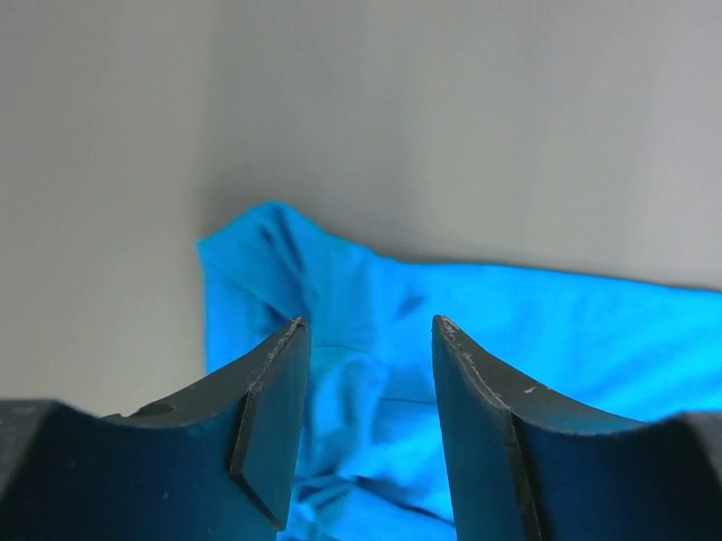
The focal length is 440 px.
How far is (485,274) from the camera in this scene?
0.229 metres

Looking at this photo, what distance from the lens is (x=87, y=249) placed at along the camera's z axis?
0.709 feet

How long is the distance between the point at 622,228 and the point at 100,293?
0.911ft

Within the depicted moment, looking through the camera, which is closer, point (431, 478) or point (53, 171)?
point (53, 171)

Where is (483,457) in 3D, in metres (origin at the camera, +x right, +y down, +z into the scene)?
(0.021, 0.034, 0.081)

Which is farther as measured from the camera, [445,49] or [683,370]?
[683,370]

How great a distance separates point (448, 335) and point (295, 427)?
0.163 ft

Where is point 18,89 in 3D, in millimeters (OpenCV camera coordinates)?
(-165, -86, 206)

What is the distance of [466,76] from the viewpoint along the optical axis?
226 mm

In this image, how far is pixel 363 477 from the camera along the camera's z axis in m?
0.233

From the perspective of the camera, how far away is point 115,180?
0.214 metres

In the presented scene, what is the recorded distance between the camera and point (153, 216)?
0.218m

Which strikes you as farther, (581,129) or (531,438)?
(581,129)

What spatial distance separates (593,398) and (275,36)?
0.257 metres

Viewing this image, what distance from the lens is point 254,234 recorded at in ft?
0.689

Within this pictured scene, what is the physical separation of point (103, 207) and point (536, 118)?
226 millimetres

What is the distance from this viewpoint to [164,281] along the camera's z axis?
0.221 meters
